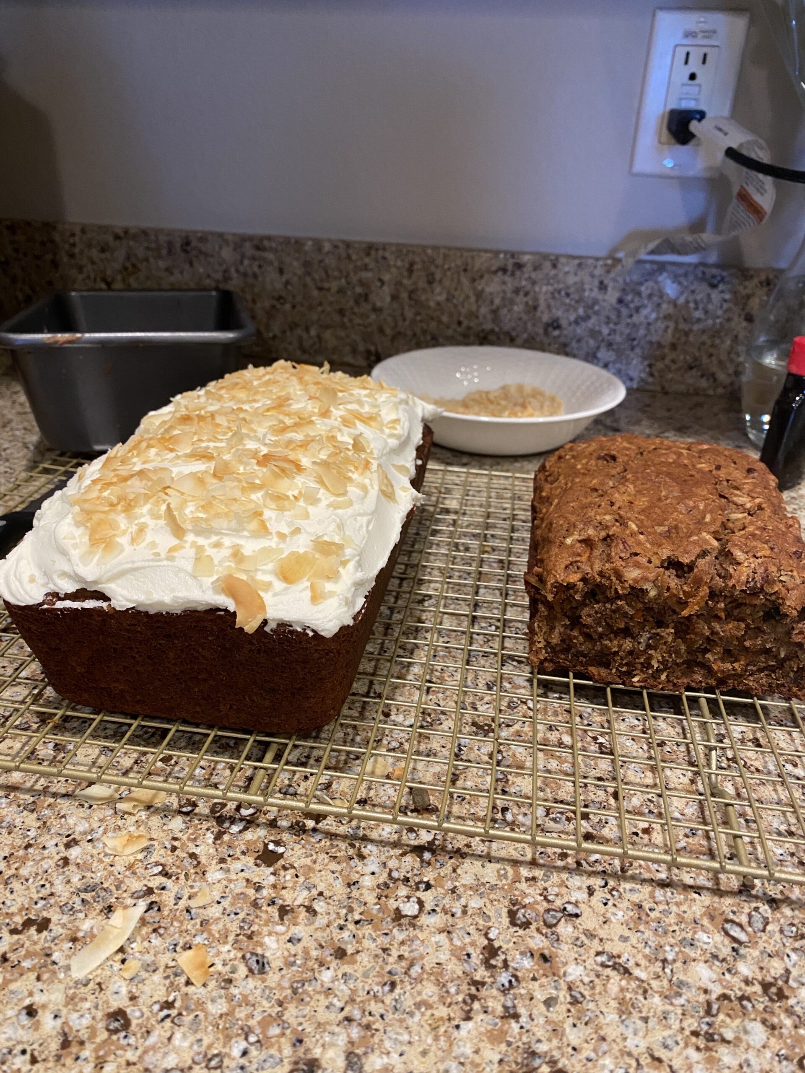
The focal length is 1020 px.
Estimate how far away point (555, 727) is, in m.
0.48
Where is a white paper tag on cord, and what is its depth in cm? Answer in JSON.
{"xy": [742, 192], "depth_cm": 66.9}
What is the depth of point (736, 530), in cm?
50.1
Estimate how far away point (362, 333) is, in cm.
77.8
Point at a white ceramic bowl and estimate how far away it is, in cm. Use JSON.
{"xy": [498, 372], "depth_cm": 73.5}
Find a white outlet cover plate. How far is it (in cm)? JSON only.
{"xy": [659, 79], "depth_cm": 66.8}
